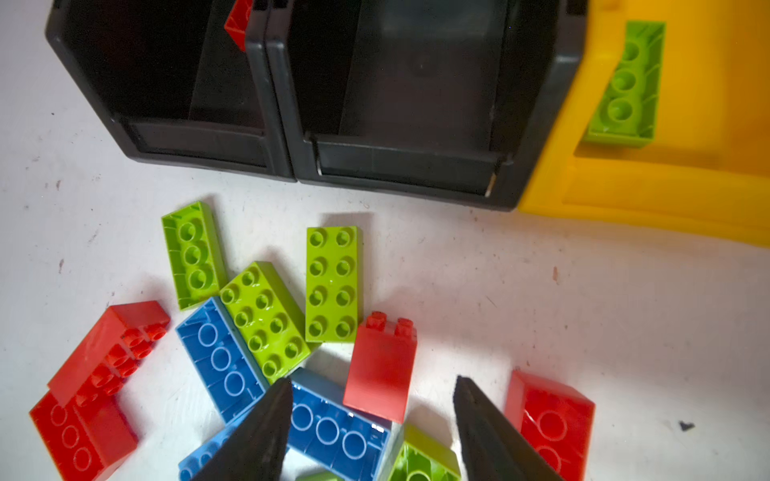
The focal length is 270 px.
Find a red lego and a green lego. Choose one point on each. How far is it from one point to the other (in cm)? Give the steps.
Red lego: pixel (386, 341), depth ≈ 13.9 cm
Green lego: pixel (621, 124), depth ≈ 14.7 cm
Offset in the image plane ≈ 16.9 cm
Depth offset = 14.7 - 13.9 = 0.8 cm
Straight-line distance = sqrt(offset in the image plane^2 + depth offset^2) = sqrt(16.9^2 + 0.8^2) = 16.9 cm
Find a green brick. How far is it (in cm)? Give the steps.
Pixel: (188, 226)
Edges: (169, 259), (220, 249)
Size in the image = sqrt((220 - 169)^2 + (259 - 249)^2) = 52 px
True size ≈ 3.6 cm
Distance = focal length * true size / size in the image = 270 * 3.6 / 52 = 18.7 cm
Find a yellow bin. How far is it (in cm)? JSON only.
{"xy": [685, 193], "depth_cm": 11.5}
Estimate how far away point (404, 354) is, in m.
0.137
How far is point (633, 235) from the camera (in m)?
0.153
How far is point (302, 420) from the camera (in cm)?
15.3
